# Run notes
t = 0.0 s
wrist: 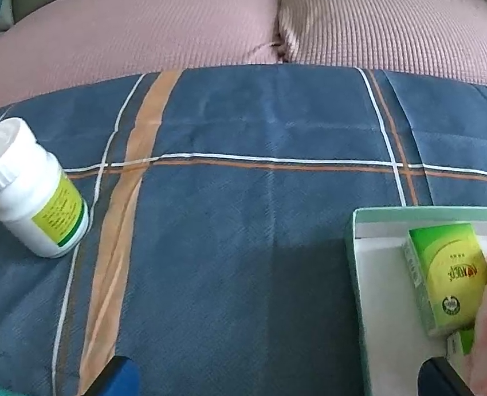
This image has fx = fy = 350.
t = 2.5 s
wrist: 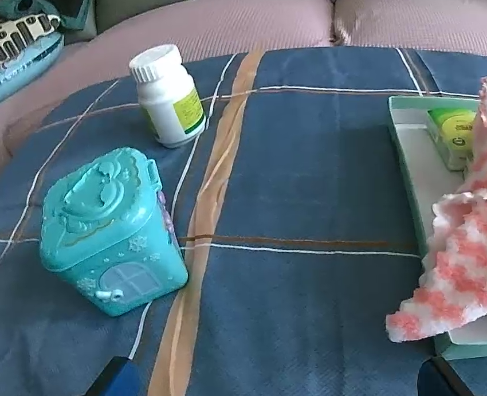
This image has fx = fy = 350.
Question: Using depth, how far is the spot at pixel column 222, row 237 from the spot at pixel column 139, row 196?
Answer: Somewhere around 8 cm.

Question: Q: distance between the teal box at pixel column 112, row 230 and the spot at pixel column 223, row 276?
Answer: approx 9 cm

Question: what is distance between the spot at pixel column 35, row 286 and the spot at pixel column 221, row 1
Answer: Estimated: 81 cm.

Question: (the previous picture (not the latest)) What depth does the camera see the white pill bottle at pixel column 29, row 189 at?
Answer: I'd say 19 cm.

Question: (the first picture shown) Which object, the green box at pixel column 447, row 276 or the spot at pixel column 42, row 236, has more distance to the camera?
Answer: I think the spot at pixel column 42, row 236.

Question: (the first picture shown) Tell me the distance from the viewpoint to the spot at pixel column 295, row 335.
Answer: Around 18 cm.

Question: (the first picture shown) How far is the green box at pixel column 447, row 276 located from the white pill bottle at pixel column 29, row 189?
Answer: Approximately 25 cm.

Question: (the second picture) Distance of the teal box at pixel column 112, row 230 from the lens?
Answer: Looks like 18 cm.

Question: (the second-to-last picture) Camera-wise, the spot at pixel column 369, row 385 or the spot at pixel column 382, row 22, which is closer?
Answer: The spot at pixel column 369, row 385 is nearer the lens.

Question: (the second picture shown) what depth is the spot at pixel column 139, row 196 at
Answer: Estimated at 19 cm.

